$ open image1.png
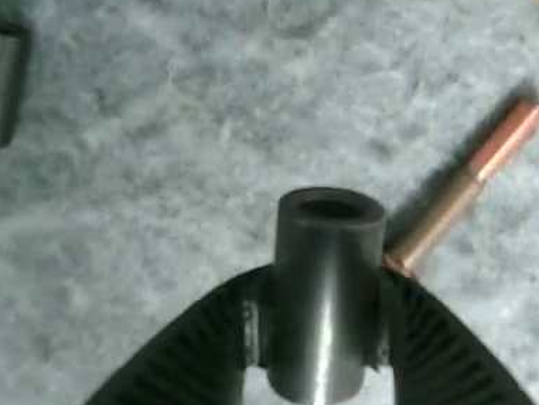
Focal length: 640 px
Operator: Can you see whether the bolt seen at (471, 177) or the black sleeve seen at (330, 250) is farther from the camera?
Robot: The more distant is the bolt.
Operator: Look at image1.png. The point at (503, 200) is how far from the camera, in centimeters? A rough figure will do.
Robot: Roughly 19cm.
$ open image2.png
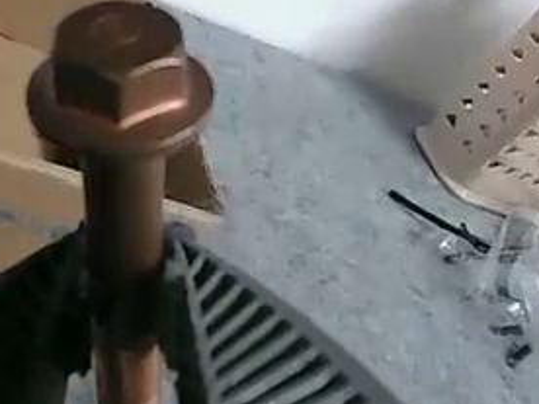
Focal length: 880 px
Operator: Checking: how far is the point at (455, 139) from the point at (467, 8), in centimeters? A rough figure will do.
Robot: Around 10cm.
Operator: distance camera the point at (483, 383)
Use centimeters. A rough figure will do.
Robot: Around 47cm.
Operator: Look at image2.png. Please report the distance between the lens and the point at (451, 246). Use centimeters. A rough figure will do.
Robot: Close to 56cm.
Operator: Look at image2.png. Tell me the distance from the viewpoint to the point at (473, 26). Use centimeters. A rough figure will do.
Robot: Maybe 67cm.
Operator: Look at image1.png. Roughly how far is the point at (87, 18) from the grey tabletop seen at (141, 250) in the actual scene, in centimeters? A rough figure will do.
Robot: They're about 7cm apart.
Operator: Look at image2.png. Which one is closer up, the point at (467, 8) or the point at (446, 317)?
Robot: Looks like the point at (446, 317).
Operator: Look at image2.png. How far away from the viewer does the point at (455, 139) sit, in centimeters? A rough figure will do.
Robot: Its depth is about 63cm.
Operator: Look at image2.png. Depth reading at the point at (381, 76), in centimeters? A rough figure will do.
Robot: The camera is 68cm from the point at (381, 76).
